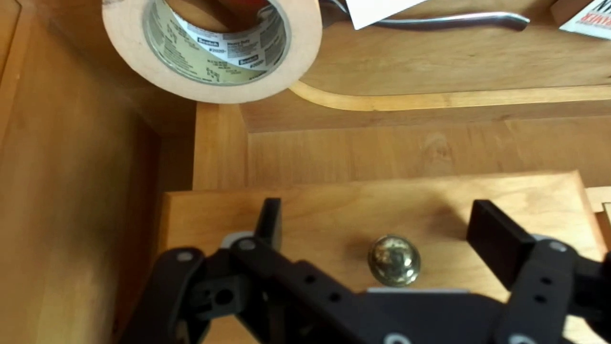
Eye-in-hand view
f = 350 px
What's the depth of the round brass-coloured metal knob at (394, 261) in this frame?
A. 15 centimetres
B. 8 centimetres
A.
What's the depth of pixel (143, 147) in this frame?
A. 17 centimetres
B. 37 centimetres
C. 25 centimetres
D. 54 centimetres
B.
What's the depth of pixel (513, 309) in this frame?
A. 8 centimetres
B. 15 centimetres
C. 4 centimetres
A.
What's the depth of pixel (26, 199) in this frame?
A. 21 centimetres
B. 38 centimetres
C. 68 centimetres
A.
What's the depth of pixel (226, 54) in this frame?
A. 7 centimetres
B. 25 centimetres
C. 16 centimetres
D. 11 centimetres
B.
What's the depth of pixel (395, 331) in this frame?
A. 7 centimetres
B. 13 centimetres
A.
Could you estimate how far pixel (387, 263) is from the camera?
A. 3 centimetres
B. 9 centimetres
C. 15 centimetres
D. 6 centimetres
C.
